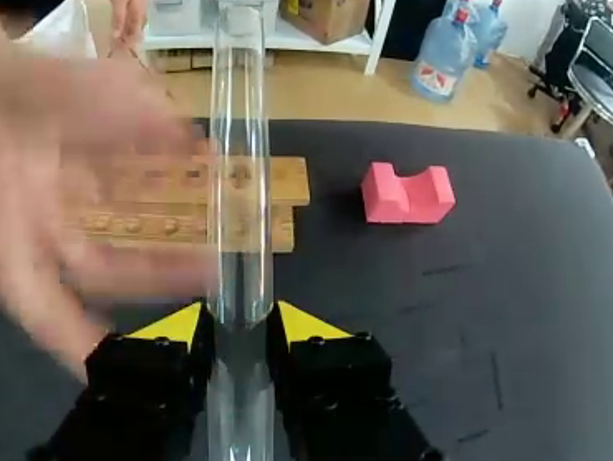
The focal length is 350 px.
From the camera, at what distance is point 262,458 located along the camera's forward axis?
3.92 inches

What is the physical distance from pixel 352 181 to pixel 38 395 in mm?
347

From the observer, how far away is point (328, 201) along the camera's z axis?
1.085 feet

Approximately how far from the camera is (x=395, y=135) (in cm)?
38.7

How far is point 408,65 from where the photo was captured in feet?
5.691

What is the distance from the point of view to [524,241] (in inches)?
13.85

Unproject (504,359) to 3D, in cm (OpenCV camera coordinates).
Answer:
(19.4, 12.9, 28.4)

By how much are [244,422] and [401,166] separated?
12.67 inches

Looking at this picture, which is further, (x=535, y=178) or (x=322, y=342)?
(x=535, y=178)

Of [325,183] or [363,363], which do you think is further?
[325,183]

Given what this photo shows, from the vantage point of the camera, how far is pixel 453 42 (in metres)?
1.318

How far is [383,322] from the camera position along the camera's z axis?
28.5 cm

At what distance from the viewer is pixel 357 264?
305 millimetres

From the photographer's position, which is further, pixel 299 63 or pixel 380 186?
pixel 299 63

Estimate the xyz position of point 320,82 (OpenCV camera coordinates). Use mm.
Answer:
(81, -695, 1554)

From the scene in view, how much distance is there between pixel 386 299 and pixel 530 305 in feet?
0.577

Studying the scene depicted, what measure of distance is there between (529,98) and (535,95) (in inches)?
5.12

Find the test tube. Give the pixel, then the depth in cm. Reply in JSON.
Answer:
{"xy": [241, 174], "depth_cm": 10.3}
